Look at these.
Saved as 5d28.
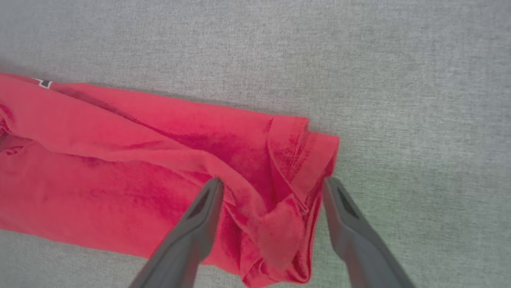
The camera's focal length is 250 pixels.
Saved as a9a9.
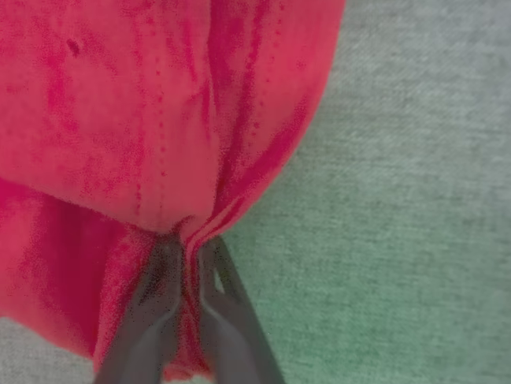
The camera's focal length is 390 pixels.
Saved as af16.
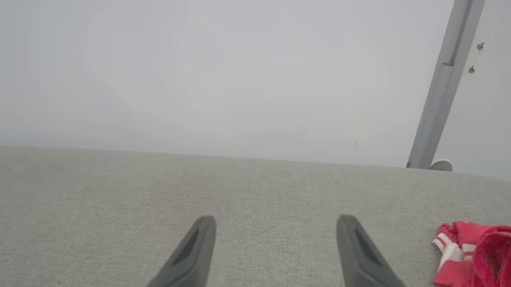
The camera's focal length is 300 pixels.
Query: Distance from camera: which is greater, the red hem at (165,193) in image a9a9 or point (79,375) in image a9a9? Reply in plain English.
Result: Point (79,375) in image a9a9 is farther.
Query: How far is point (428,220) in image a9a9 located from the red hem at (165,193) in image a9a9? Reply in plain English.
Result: approx 6.0 centimetres
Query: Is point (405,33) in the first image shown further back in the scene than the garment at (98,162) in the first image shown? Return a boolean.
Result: false
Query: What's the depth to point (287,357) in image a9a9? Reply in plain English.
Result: 10.6 centimetres or so.
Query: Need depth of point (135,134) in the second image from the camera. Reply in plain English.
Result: Around 8.5 centimetres.
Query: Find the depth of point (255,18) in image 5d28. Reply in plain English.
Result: 17.5 centimetres or so.
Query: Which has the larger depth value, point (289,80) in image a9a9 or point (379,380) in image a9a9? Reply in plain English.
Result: Point (379,380) in image a9a9, by depth.
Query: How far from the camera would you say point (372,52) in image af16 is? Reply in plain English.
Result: Around 49.7 centimetres.
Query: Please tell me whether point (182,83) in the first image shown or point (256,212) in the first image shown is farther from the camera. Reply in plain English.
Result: That's point (182,83) in the first image shown.
